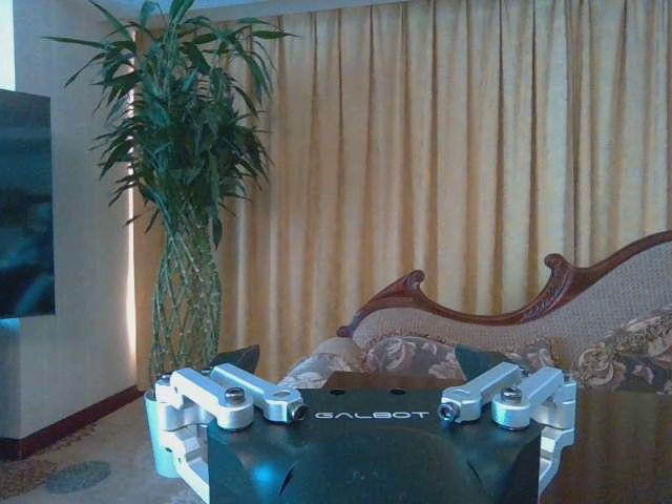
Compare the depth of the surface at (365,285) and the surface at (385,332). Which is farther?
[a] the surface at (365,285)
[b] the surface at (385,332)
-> a
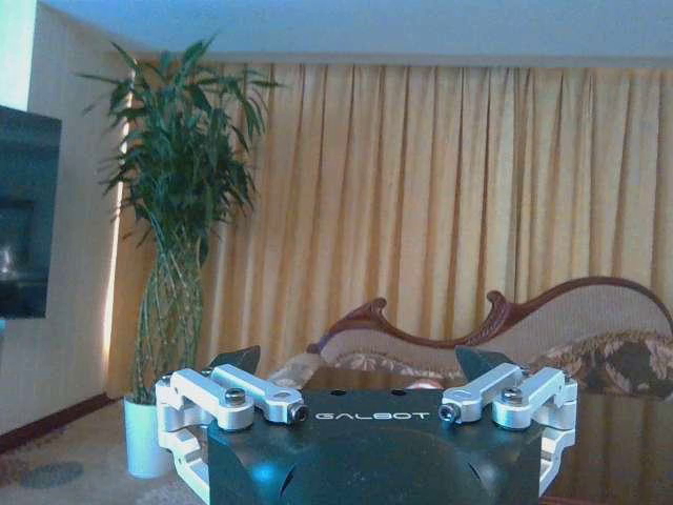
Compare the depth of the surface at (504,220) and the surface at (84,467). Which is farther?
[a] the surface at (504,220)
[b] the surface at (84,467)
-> a
